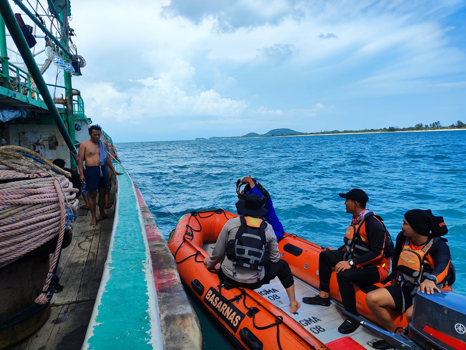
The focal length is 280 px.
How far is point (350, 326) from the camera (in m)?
2.965
